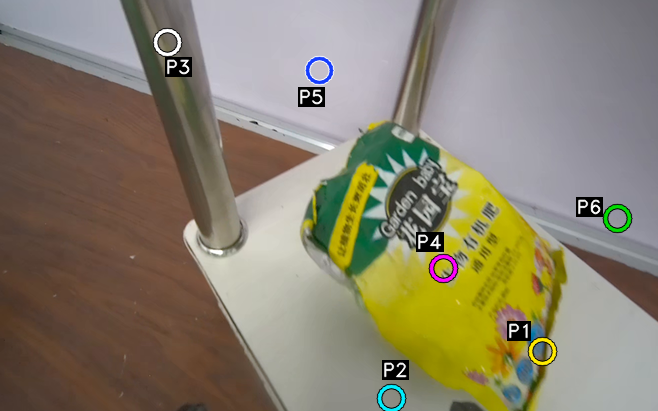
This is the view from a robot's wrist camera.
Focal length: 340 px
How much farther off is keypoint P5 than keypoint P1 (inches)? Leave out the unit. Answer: 5.1
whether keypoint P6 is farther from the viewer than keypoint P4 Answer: yes
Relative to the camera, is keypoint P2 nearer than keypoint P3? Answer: no
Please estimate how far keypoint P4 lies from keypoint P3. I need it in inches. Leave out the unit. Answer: 5.6
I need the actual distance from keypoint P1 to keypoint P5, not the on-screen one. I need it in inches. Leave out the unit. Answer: 9.8
